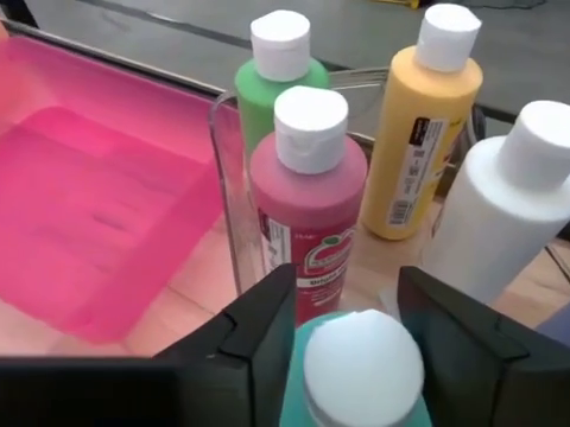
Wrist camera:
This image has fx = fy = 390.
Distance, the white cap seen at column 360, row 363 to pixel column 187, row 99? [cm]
Around 28.2 centimeters
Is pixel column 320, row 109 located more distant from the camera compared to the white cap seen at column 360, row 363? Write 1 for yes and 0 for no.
1
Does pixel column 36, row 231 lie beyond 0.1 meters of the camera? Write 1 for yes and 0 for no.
1
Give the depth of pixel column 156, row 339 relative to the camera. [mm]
Around 262 millimeters
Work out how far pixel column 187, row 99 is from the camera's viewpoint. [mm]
Around 315 millimeters
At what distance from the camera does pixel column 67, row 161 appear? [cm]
Around 36.5 centimeters
